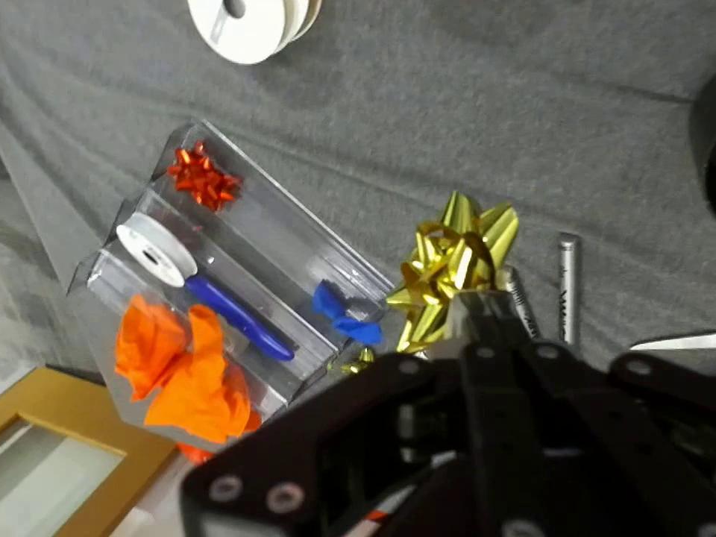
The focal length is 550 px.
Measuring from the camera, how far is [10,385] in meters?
2.57

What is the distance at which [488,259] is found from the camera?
6.84 inches

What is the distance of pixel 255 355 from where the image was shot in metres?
0.58

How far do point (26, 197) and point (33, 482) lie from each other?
6.532 ft

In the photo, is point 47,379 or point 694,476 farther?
point 47,379

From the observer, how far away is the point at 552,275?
1.487 ft

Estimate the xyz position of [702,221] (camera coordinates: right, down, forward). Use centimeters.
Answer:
(24.8, -3.4, 38.1)

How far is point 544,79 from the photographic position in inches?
14.92

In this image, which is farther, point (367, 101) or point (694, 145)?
point (367, 101)

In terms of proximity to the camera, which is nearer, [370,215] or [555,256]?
[555,256]

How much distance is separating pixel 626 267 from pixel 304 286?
1.007 ft

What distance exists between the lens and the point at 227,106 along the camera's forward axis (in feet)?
1.65

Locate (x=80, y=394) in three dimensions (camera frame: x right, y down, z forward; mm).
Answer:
(-1227, 559, 2502)

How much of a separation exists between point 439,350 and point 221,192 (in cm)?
41.4

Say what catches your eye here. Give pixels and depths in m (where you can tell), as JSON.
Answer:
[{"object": "shiny gold bow", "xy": [443, 265], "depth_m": 0.178}, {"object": "large clear compartment tray", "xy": [280, 216]}]

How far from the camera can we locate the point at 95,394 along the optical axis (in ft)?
8.19

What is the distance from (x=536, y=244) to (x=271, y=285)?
0.904 feet

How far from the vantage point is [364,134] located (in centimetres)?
46.2
